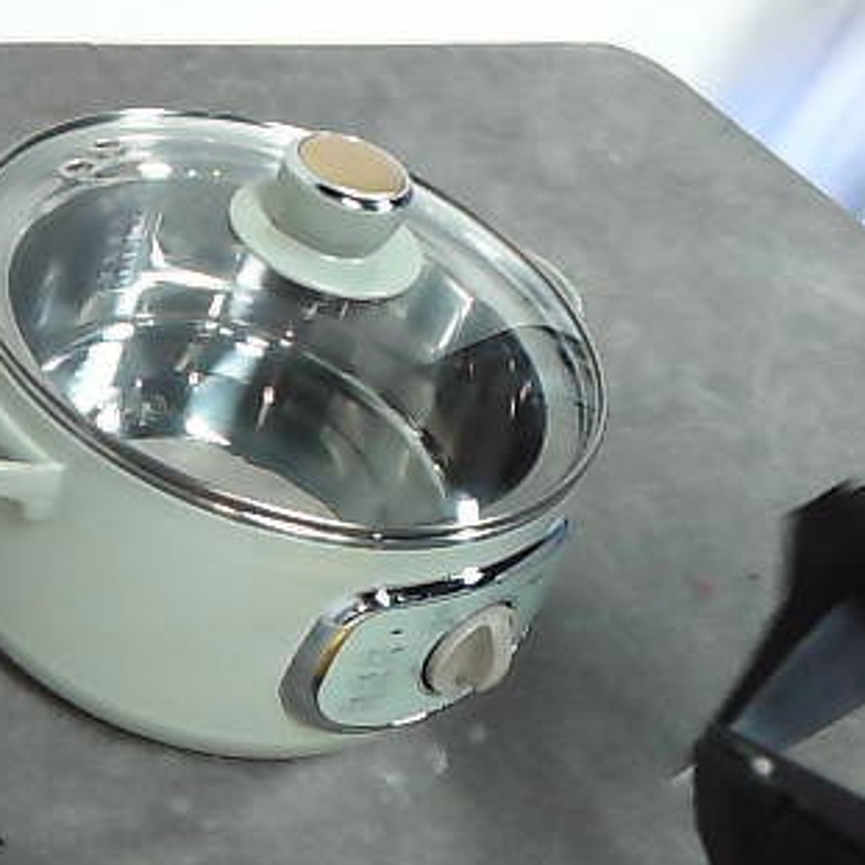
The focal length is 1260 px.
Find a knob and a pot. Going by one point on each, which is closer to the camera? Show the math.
Knob: at (471, 657), depth ≈ 42.7 cm
Pot: at (257, 438), depth ≈ 57.8 cm
Compare the depths: 42.7 < 57.8
Closer: knob
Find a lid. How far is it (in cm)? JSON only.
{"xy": [404, 382], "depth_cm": 55.5}
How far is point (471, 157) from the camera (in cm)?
89.4
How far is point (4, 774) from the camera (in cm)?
44.5
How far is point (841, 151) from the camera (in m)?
1.52
